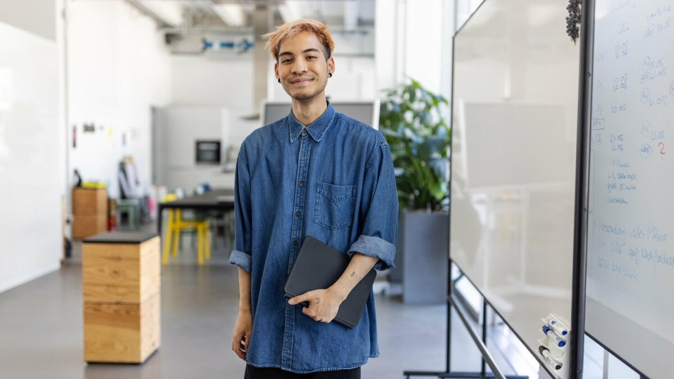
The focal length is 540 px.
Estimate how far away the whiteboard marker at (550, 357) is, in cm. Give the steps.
Edges: (538, 347), (559, 369)
Physical span parallel to the image plane ≈ 7.5 cm
Span in pixels = √((559 − 538)² + (369 − 347)²) = 30 px
Distance from the camera = focal length × physical span / span in pixels = 540 × 7.5 / 30 = 135.0 cm
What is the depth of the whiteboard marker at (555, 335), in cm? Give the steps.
Edges: (542, 327), (565, 345)
Physical span parallel to the image plane ≈ 7.1 cm
Span in pixels = √((565 − 542)² + (345 − 327)²) = 29 px
Distance from the camera = focal length × physical span / span in pixels = 540 × 7.1 / 29 = 132.2 cm
